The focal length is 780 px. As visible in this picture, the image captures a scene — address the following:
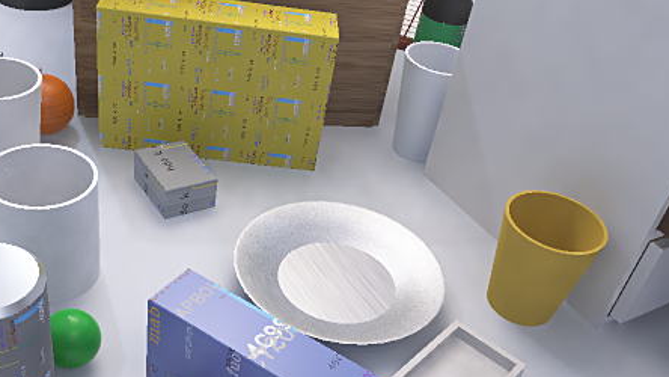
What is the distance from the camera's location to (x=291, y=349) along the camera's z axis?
1.562 feet

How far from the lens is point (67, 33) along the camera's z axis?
95.1cm

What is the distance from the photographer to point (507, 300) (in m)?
0.652

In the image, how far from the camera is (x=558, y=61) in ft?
2.155
